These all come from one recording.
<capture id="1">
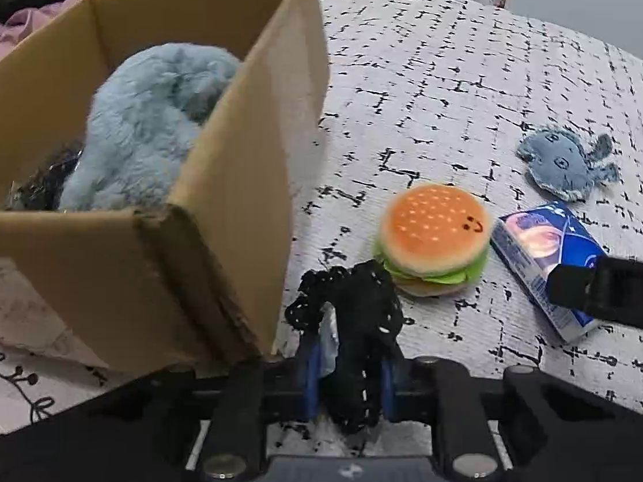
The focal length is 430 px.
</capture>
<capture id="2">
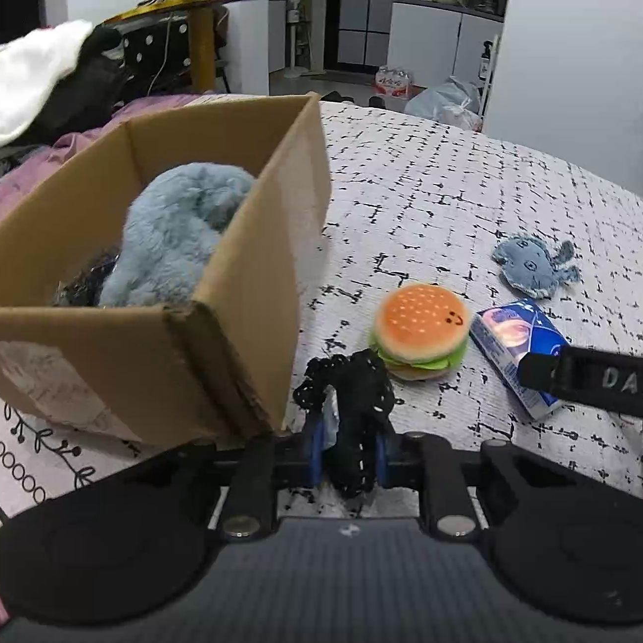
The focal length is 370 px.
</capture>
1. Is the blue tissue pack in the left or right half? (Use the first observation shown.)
right
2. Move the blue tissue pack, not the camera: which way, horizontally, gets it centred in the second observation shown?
left
